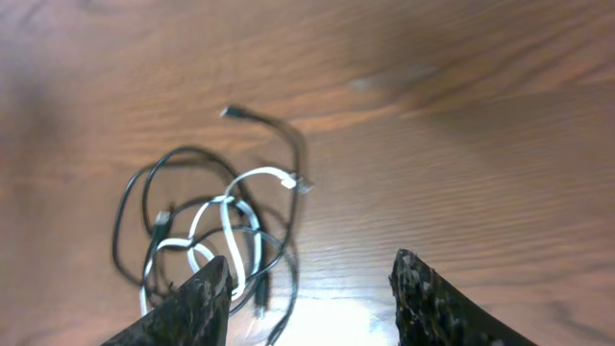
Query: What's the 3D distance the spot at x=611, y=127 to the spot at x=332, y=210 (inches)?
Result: 9.9
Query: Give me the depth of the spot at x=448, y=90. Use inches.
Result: 11.9
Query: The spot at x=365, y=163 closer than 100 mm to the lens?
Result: no
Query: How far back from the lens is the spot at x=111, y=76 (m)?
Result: 0.405
